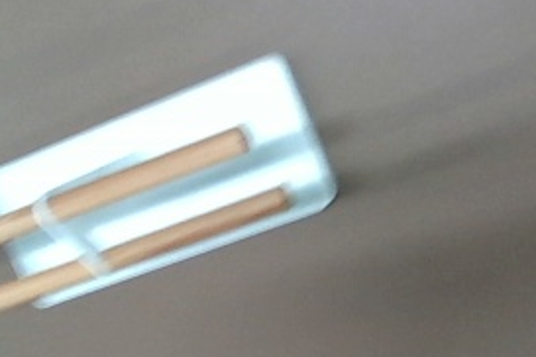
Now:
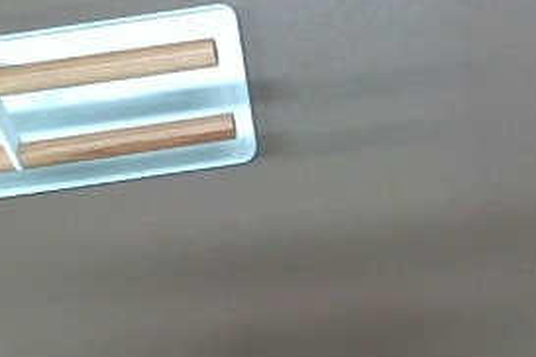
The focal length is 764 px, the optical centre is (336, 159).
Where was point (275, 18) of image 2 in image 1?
[323, 57]
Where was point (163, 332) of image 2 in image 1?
out of view
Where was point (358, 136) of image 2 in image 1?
[433, 156]
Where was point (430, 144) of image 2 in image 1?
[510, 148]
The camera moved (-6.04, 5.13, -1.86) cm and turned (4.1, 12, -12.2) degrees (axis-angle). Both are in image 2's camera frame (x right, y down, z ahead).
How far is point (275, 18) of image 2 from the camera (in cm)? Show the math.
In image 1: (323, 57)
Lens distortion: small
Corrected for the turn = (323, 57) rotated by (-4.1, -12, 12.2) degrees = (178, 93)
Shift in x = 178 − 275 = -97 px
Pixels from centre = 178 − 336 = -158 px
Depth = (focal length × move right − pixels from centre × move ahead) ÷ shift = (764 × (-6.04) − (-158) × (-1.86)) ÷ (-97) = (-4614.56 − 293.88) ÷ (-97) = -4908.44 ÷ (-97) = 50.6 cm
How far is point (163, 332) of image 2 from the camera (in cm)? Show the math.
In image 1: out of view, so can't triangulate
Depth ≈ 52.6 cm
